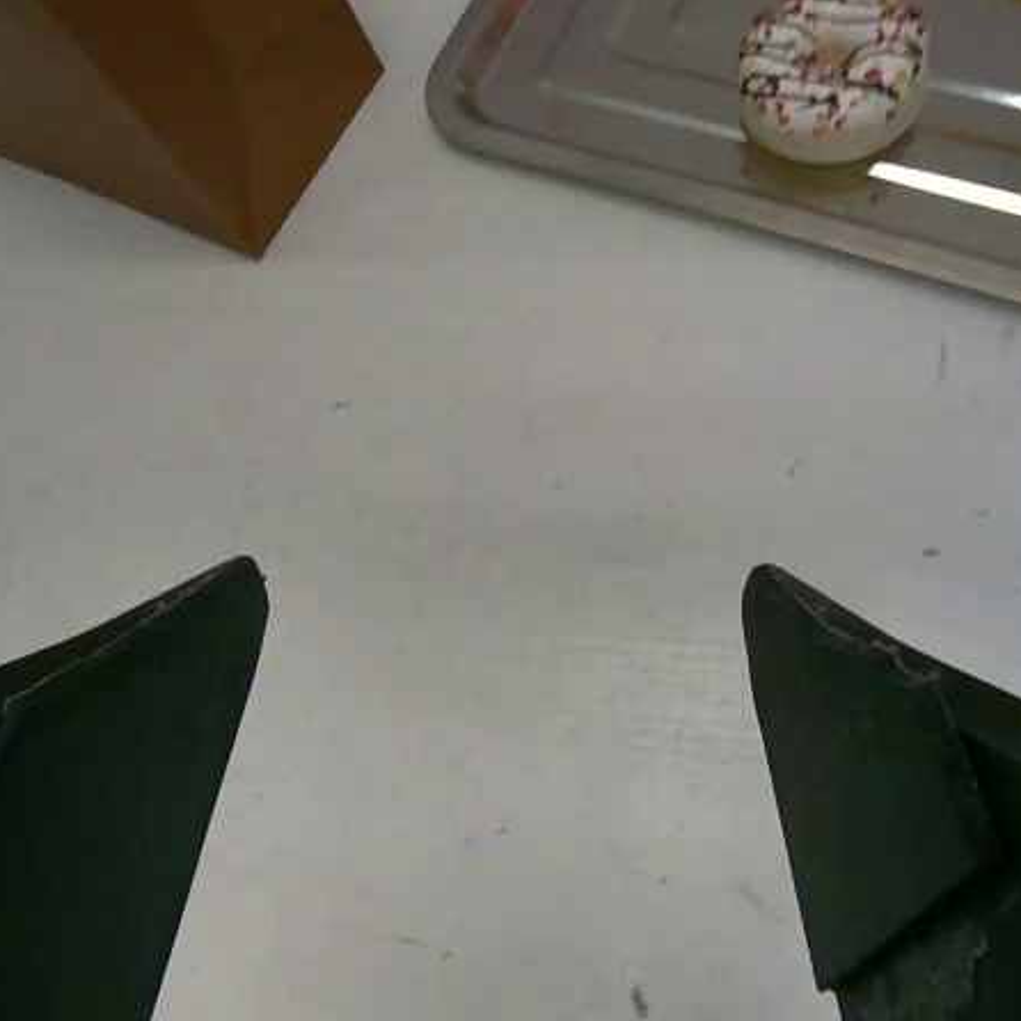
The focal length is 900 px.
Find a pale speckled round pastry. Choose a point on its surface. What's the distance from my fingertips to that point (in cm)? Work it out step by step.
Where the fingertips would meet: at (500, 585), depth ≈ 14.9 cm
Pale speckled round pastry: at (836, 60), depth ≈ 32.2 cm
Forward = object depth − fingertip depth = 32.2 − 14.9 = 17.3 cm
Right of the fingertips ≈ 11.4 cm
Down from the fingertips ≈ -17.0 cm
Straight-line distance = √(forward² + right² + down²) = √(17.3² + 11.4² + (-17.0)²) = 26.8 cm
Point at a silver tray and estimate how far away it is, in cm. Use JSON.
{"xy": [587, 65], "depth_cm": 38.4}
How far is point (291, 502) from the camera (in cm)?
34.8
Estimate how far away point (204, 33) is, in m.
0.325
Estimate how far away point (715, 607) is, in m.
0.300
